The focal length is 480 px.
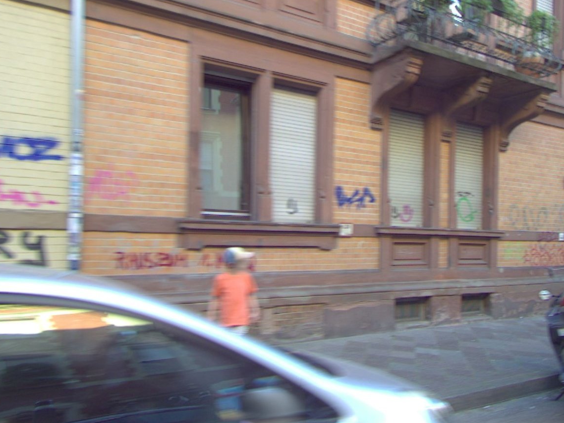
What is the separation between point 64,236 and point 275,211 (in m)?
2.73

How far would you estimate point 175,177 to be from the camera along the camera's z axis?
5.79 m

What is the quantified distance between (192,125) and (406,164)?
150 inches

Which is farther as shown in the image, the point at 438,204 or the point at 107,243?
the point at 438,204

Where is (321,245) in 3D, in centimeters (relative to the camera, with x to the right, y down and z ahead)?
(56, 47, 690)

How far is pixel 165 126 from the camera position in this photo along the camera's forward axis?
5798 millimetres

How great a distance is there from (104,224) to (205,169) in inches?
71.5

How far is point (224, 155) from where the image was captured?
6.95 m

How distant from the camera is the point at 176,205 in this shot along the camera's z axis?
19.1ft

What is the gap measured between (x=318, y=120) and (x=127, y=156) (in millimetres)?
2789

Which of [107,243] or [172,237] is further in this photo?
[172,237]

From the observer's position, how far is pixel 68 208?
5110 mm

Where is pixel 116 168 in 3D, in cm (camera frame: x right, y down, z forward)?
(-186, -47, 547)

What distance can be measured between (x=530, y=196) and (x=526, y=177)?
0.39 metres

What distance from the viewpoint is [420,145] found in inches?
323

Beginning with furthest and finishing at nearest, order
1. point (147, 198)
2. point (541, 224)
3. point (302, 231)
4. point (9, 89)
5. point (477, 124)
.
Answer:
point (541, 224) > point (477, 124) > point (302, 231) > point (147, 198) > point (9, 89)

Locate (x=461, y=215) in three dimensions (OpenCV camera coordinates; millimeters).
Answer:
(3238, 82, 8765)

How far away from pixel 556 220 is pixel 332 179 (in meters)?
5.82

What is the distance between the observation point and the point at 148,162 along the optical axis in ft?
18.5

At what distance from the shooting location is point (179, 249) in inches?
229

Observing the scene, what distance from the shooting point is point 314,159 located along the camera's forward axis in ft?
22.9

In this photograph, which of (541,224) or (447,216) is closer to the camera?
(447,216)

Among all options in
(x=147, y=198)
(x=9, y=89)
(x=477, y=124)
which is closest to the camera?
(x=9, y=89)
